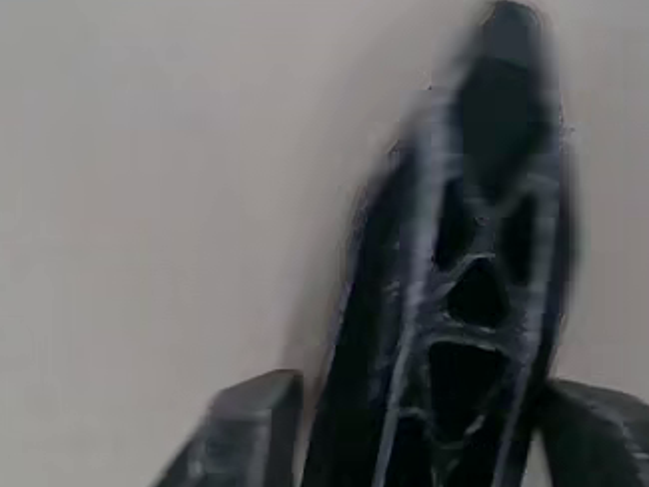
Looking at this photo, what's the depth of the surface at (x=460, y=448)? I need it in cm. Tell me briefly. It's roughly 8.8 cm from the lens.
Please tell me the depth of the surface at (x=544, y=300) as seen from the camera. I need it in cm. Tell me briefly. Depth: 8.7 cm.
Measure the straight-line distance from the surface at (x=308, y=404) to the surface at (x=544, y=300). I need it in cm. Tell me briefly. The distance is about 3.4 cm.
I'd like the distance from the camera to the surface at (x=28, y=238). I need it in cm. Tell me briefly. 10.3 cm, roughly.
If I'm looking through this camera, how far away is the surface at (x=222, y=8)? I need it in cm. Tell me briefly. 9.8 cm, roughly.
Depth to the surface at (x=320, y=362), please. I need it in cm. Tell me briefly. Estimated at 10.2 cm.
